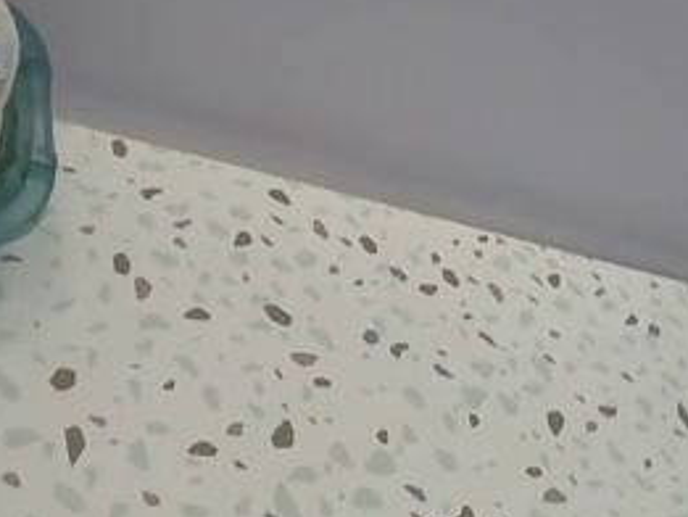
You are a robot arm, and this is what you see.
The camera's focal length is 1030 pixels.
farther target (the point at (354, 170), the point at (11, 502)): point at (354, 170)
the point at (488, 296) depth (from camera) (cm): 83.3
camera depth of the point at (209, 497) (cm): 57.1
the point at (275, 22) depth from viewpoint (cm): 76.6
